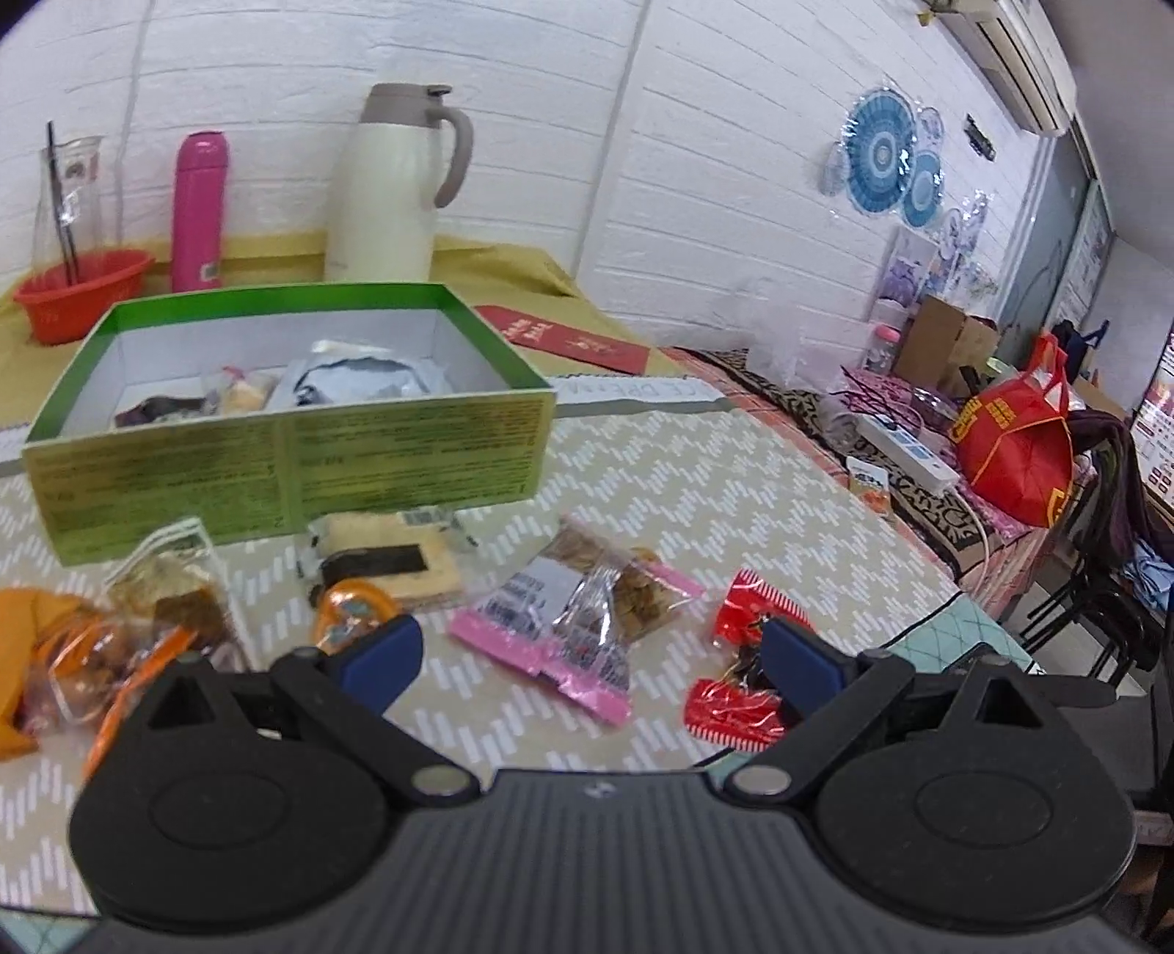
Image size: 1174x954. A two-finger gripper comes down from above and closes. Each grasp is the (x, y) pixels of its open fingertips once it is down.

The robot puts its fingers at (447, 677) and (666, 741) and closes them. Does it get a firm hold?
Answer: No

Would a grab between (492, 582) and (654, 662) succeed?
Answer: Yes

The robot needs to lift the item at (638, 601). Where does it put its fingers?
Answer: [[494, 582], [681, 641]]

